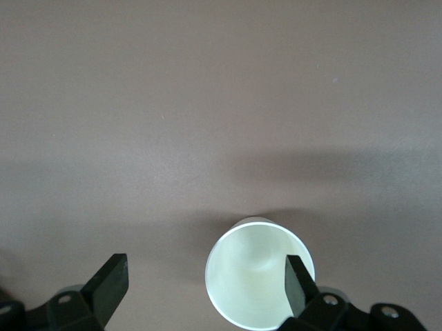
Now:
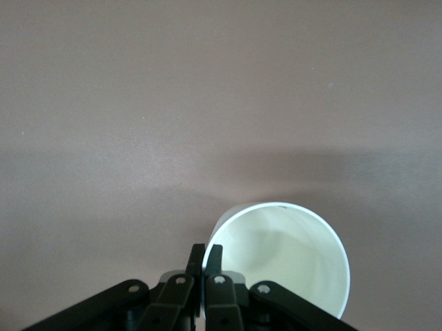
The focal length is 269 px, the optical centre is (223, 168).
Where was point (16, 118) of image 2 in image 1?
[47, 121]
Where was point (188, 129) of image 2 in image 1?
[204, 126]
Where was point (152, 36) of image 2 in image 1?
[169, 42]
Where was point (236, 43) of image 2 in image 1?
[246, 45]
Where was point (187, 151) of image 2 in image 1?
[204, 146]
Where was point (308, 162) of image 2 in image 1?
[316, 152]
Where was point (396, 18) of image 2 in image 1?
[395, 16]
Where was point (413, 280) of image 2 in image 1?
[419, 260]
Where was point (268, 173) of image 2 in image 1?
[279, 164]
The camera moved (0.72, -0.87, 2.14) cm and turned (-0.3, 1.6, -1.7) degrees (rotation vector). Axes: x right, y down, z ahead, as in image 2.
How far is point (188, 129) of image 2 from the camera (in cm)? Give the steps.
Same point in image 1: (204, 126)
Lens distortion: small
Without the rotation = (204, 126) rotated by (0.3, -1.6, 1.7) degrees = (198, 124)
Shift in x = 198 − 188 = 10 px
Pixels from centre = 198 − 223 = -25 px
Depth = (focal length × move right − pixels from centre × move ahead) / shift = (269 × 0.72 − (-25) × 2.14) / 10 = (193.68 − (-53.5)) / 10 = 247.18 / 10 = 24.7 cm
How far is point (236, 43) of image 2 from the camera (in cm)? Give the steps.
Same point in image 1: (246, 45)
Lens distortion: small
Without the rotation = (246, 45) rotated by (0.3, -1.6, 1.7) degrees = (242, 44)
Shift in x = 242 − 236 = 6 px, too small to triangulate
Depth by eye ≈ 25.1 cm
